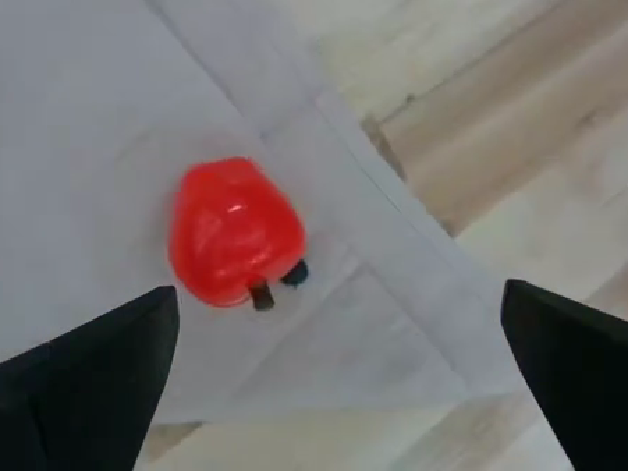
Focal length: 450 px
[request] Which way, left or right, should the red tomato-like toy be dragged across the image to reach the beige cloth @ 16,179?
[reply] left
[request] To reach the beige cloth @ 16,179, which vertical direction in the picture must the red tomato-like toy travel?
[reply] up
